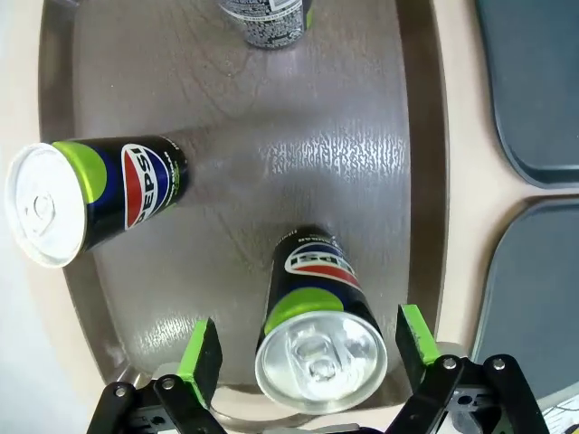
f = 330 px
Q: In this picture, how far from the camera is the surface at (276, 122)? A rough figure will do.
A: Roughly 21 centimeters from the viewpoint.
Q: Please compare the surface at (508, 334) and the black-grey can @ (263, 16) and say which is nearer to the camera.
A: The black-grey can @ (263, 16), I think.
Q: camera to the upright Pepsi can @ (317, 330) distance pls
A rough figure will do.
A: Close to 11 centimeters.
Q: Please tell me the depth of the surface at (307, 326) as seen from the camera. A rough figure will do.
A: Roughly 11 centimeters from the viewpoint.
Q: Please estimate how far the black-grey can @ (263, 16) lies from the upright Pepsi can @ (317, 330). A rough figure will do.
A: That's roughly 14 centimeters.
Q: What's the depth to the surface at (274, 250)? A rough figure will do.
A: I'd estimate 23 centimeters.
